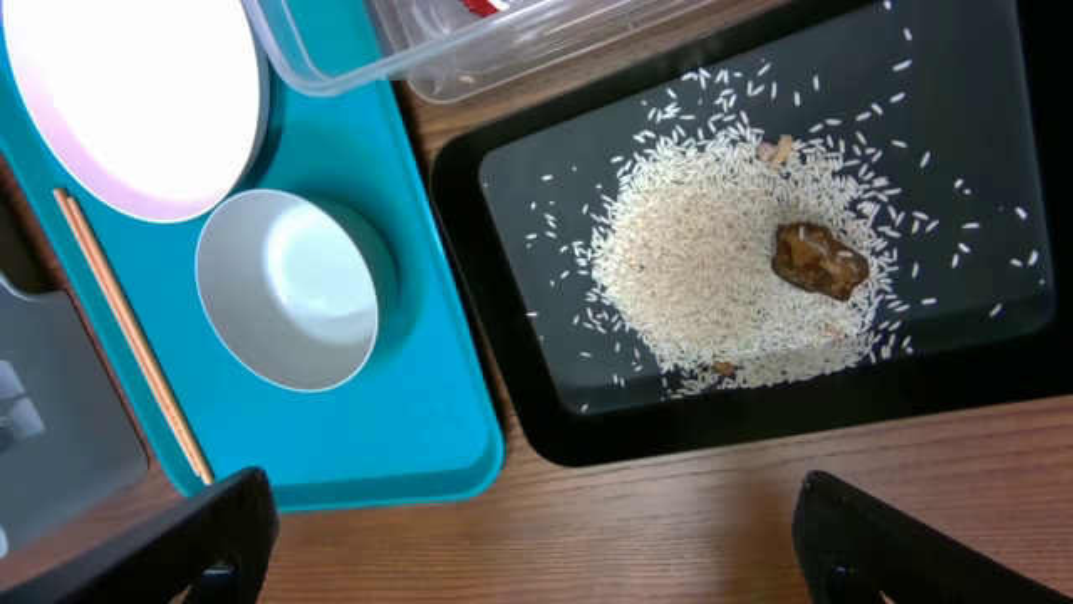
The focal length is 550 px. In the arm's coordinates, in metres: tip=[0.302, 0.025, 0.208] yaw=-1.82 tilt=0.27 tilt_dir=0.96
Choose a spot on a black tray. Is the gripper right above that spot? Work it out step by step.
Black tray: pixel (1000, 368)
Spot straight below the gripper: (635, 238)
Error right in the image ≈ 0.172 m
Error up in the image ≈ -0.047 m
Image right, in the arm's axes = (cos(yaw), sin(yaw)) = (cos(-1.82), sin(-1.82)) = (-0.247, -0.969)
Image up, in the arm's axes = (-sin(yaw), cos(yaw)) = (0.969, -0.247)
Move = error right · image right + error up · image up = 0.172 · (-0.247, -0.969) + (-0.047) · (0.969, -0.247) = (-0.088, -0.155) m
Target = tip + move = (0.302, 0.025) + (-0.088, -0.155) = (0.214, -0.130) m
Distance to move = √((-0.088)² + (-0.155)²) = 0.178 m
Lined up (within 0.02 m)? 0.178 ≥ 0.02, so no
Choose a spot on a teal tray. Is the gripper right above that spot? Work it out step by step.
Teal tray: pixel (389, 442)
Spot straight below the gripper: (635, 238)
Error right in the image ≈ -0.162 m
Error up in the image ≈ -0.156 m
Image right, in the arm's axes = (cos(yaw), sin(yaw)) = (cos(-1.82), sin(-1.82)) = (-0.247, -0.969)
Image up, in the arm's axes = (-sin(yaw), cos(yaw)) = (0.969, -0.247)
Move = error right · image right + error up · image up = -0.162 · (-0.247, -0.969) + (-0.156) · (0.969, -0.247) = (-0.111, 0.196) m
Target = tip + move = (0.302, 0.025) + (-0.111, 0.196) = (0.191, 0.221) m
Distance to move = √((-0.111)² + 0.196²) = 0.225 m
Lined up (within 0.02 m)? 0.225 ≥ 0.02, so no
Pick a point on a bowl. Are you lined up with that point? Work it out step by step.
Bowl: pixel (295, 267)
Spot straight below the gripper: (635, 238)
Error right in the image ≈ -0.214 m
Error up in the image ≈ -0.031 m
Image right, in the arm's axes = (cos(yaw), sin(yaw)) = (cos(-1.82), sin(-1.82)) = (-0.247, -0.969)
Image up, in the arm's axes = (-sin(yaw), cos(yaw)) = (0.969, -0.247)
Move = error right · image right + error up · image up = -0.214 · (-0.247, -0.969) + (-0.031) · (0.969, -0.247) = (0.023, 0.215) m
Target = tip + move = (0.302, 0.025) + (0.023, 0.215) = (0.325, 0.240) m
Distance to move = √(0.023² + 0.215²) = 0.216 m
Lined up (within 0.02 m)? 0.216 ≥ 0.02, so no
